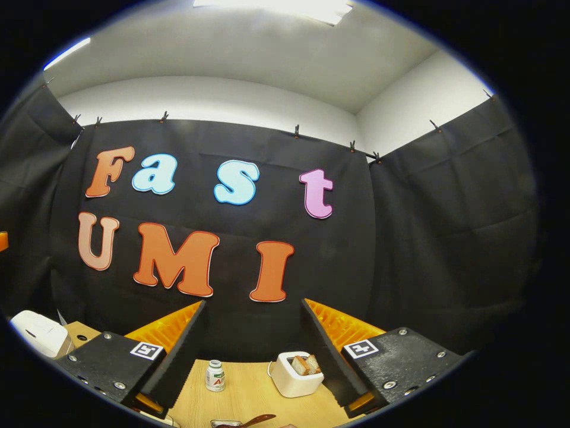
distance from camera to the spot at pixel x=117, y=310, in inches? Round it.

~20 in

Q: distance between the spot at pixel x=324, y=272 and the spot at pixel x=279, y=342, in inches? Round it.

~17 in

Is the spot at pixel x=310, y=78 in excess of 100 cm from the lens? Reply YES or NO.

YES

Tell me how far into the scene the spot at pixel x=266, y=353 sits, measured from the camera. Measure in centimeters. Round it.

~67 cm

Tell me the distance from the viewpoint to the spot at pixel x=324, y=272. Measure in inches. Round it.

~33 in

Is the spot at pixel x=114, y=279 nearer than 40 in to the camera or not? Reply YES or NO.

YES

